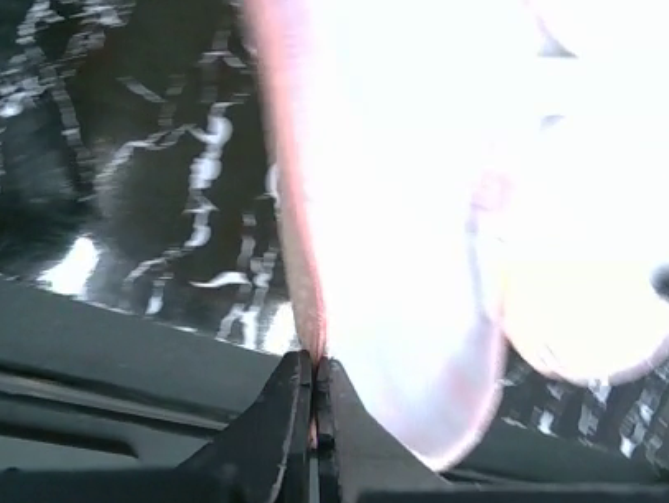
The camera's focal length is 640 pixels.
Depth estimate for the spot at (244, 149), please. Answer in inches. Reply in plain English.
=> The spot at (244, 149) lies at roughly 10.3in from the camera.
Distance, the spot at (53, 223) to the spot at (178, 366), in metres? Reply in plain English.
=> The spot at (53, 223) and the spot at (178, 366) are 0.078m apart.
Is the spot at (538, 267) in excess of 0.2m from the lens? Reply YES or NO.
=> YES
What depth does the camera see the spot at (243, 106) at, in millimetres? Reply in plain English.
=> The spot at (243, 106) sits 258mm from the camera.
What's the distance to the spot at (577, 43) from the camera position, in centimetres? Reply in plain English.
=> The z-distance from the camera to the spot at (577, 43) is 33.7cm.
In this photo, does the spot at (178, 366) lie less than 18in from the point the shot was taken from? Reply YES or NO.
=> YES
